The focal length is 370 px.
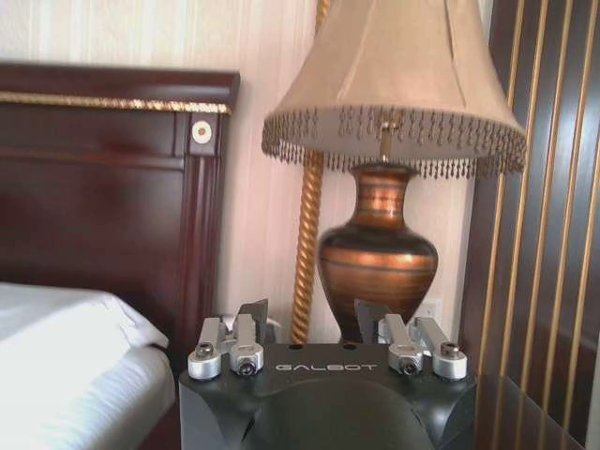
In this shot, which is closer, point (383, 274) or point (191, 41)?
point (383, 274)

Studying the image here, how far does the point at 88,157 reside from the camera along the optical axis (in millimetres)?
906

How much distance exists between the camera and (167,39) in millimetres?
992

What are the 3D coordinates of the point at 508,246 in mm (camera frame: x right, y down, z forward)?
(537, 47, 918)

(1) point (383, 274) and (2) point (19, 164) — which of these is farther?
(2) point (19, 164)

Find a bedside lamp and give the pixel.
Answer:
(388, 168)

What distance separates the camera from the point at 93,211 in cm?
91.1

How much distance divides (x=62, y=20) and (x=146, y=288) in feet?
2.597

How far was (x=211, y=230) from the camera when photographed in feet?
2.971

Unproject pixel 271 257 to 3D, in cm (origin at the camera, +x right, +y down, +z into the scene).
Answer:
(-6.5, 8.0, 98.8)

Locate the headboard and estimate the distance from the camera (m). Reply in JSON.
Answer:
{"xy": [103, 187], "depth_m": 0.909}

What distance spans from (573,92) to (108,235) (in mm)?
1201

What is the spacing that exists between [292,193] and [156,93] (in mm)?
413

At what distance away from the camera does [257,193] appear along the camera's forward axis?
98.9 cm

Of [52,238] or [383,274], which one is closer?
[383,274]

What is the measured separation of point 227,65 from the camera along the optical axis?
0.981 metres

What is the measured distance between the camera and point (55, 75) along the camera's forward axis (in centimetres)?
88.4

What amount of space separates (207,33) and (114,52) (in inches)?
10.47

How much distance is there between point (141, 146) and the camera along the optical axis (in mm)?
898
